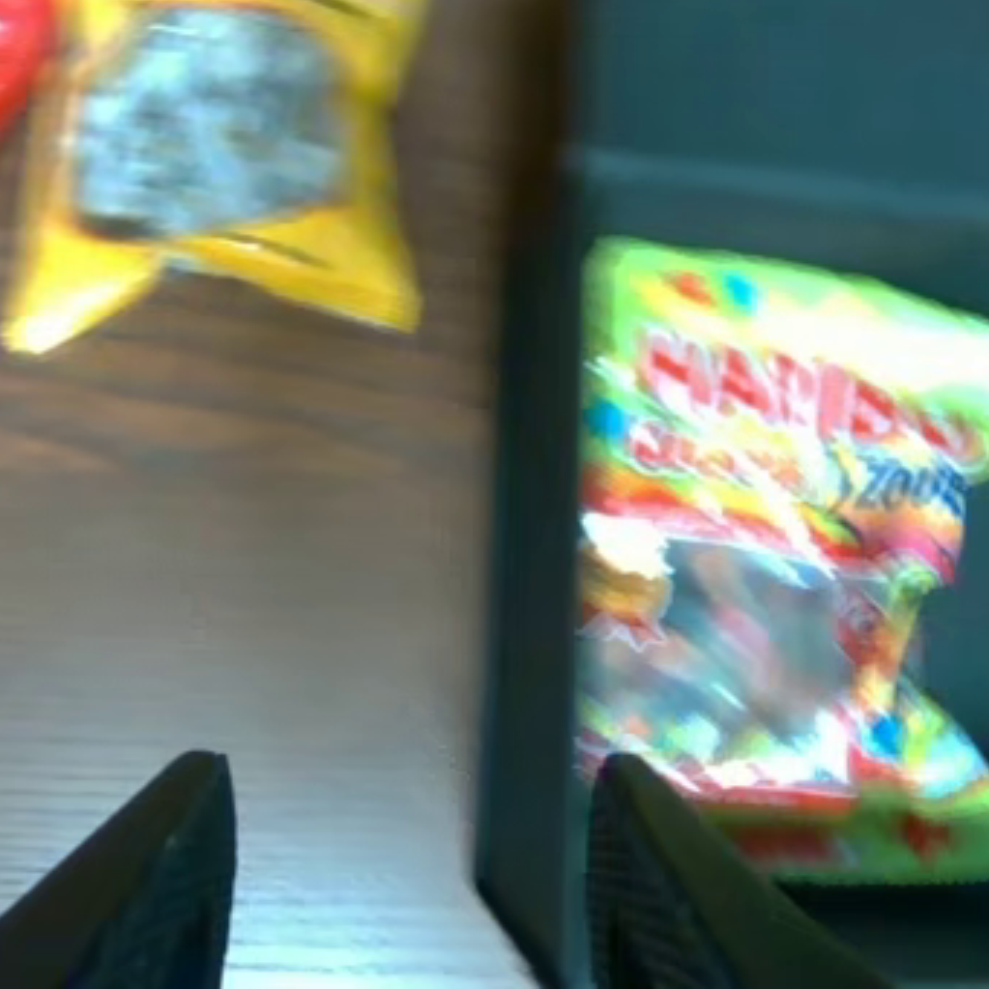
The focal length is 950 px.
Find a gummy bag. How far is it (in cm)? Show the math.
Position in the image: (207, 149)
Edges: (33, 149), (387, 149)
Apparent span = 387 - 33 = 354 px
Actual span ≈ 9.4 cm
Distance from the camera = focal length × actual span / apparent span = 950 × 9.4 / 354 = 25.2 cm
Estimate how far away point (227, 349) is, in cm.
28.0
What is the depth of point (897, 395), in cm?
27.1
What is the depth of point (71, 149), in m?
0.245
